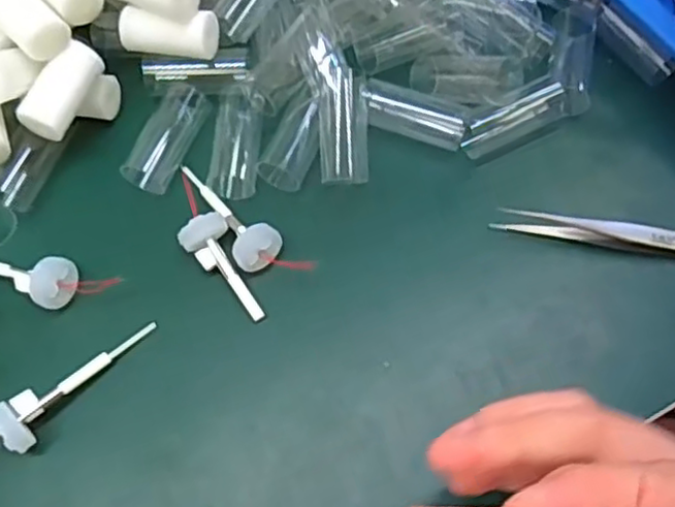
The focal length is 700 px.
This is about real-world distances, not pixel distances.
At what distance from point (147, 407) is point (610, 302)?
19.5cm

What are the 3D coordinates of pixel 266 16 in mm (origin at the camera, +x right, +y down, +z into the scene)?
(-33, -113, 339)

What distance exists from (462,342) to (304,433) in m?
0.07

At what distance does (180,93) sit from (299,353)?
0.13 metres

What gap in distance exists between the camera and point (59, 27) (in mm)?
300

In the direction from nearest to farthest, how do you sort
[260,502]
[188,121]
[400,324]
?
[260,502] < [400,324] < [188,121]

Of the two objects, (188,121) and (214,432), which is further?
(188,121)

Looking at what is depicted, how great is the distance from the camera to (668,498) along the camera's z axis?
0.17m

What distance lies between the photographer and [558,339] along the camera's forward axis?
0.28 meters

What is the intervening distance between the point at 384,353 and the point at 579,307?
83mm

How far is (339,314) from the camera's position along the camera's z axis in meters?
0.29

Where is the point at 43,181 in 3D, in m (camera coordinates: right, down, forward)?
(-0.134, -0.033, 0.328)

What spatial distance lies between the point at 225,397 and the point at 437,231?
11.5cm

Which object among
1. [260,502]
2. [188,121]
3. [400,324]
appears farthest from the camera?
[188,121]

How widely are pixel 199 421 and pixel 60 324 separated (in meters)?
0.07

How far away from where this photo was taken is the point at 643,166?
32.8cm

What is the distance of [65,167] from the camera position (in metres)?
0.33

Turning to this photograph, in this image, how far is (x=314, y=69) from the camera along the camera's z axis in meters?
0.33

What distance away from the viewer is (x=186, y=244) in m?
0.30

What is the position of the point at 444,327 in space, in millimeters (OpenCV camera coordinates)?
(45, 31, 290)

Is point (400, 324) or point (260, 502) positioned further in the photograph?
point (400, 324)

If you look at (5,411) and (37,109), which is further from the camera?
(37,109)

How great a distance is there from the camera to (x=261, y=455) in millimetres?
273
